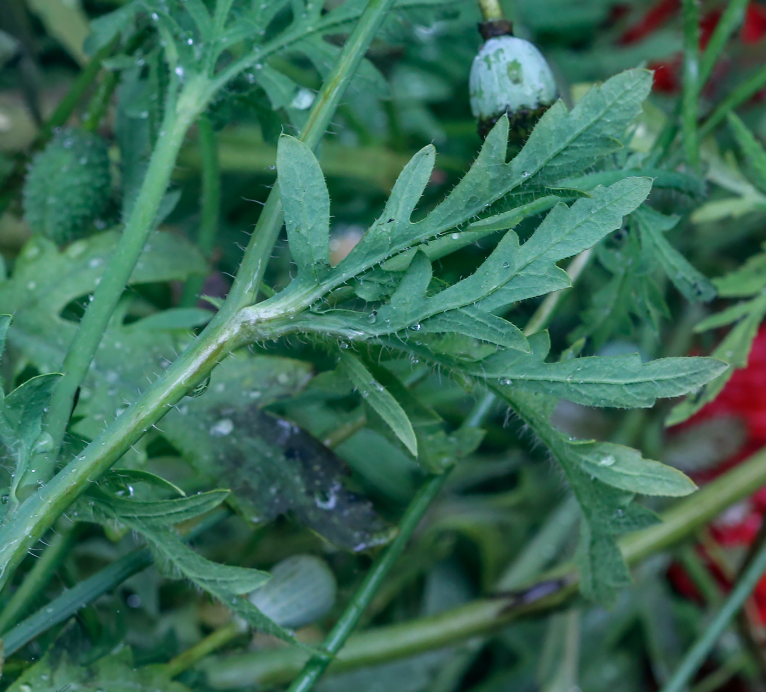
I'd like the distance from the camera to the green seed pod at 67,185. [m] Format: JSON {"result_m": 0.180}
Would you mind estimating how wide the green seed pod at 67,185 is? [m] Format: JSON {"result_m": 0.014}
